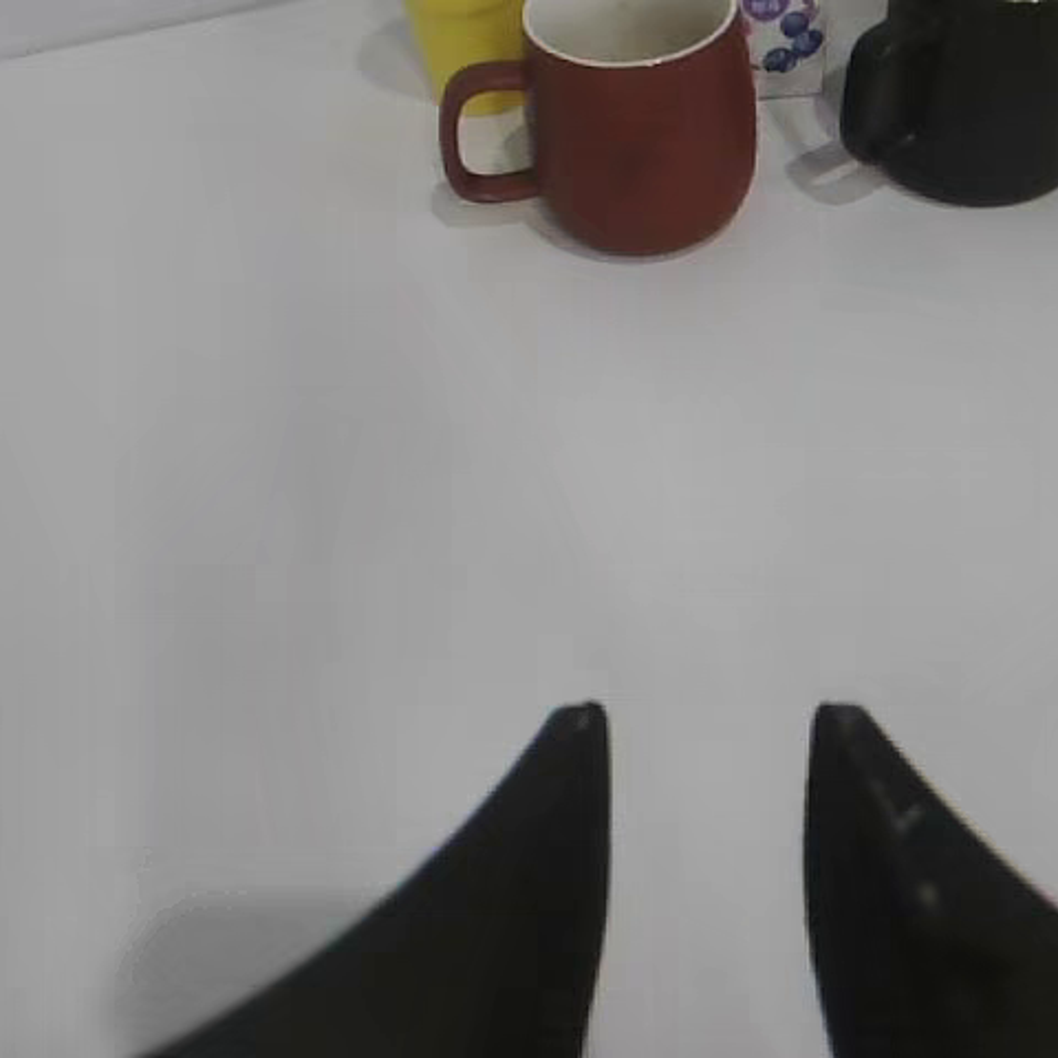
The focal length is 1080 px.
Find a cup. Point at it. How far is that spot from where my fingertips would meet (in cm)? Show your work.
Where the fingertips would meet: pixel (700, 777), depth ≈ 12.0 cm
Cup: pixel (638, 87), depth ≈ 36.3 cm
Ahead = object depth − fingertip depth = 36.3 − 12.0 = 24.3 cm
Right of the fingertips ≈ -1.6 cm
Down from the fingertips ≈ -16.7 cm
Straight-line distance = √(ahead² + right² + down²) = √(24.3² + (-1.6)² + (-16.7)²) = 29.5 cm
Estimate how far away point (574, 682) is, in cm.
31.0
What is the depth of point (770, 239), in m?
0.427
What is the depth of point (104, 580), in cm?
34.1
